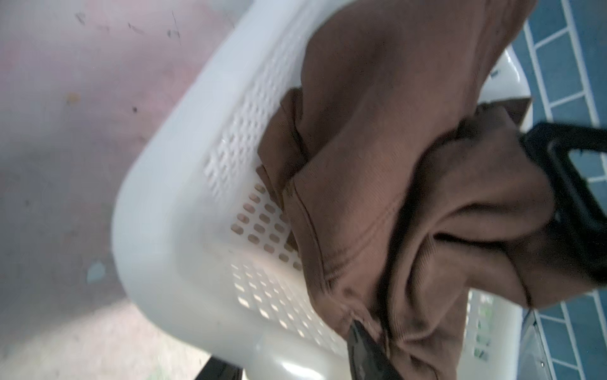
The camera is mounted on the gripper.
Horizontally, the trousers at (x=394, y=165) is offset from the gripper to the right.
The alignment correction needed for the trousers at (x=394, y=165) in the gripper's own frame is 54 mm right and 55 mm up.
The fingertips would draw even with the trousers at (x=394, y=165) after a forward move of 49 mm.
